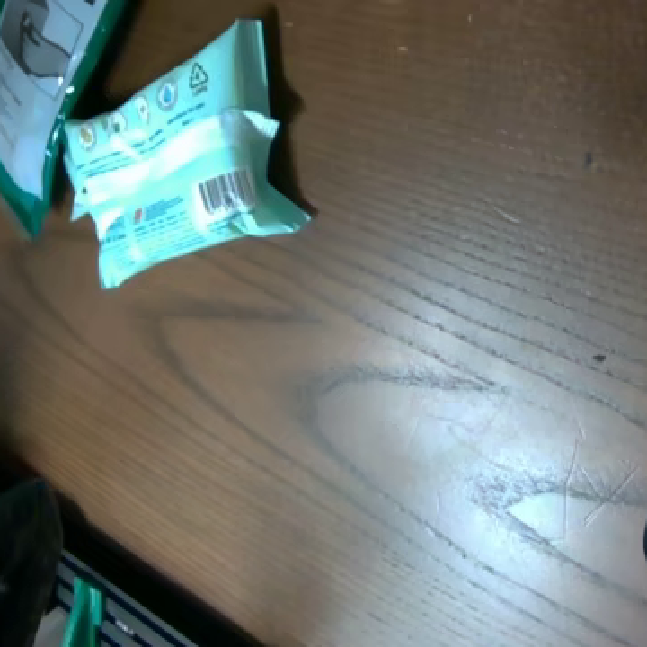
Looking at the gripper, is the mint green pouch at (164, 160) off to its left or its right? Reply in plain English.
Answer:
For the mint green pouch at (164, 160), it's left.
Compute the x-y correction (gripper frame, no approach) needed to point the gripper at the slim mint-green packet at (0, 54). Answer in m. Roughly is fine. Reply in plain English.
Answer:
You'd move 0.17 meters left and 0.07 meters up.
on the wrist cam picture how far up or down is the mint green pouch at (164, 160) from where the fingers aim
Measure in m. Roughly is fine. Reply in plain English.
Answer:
It's 0.03 meters up.
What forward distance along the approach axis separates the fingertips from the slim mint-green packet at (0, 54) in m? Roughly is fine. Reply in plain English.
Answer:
About 0.23 meters.
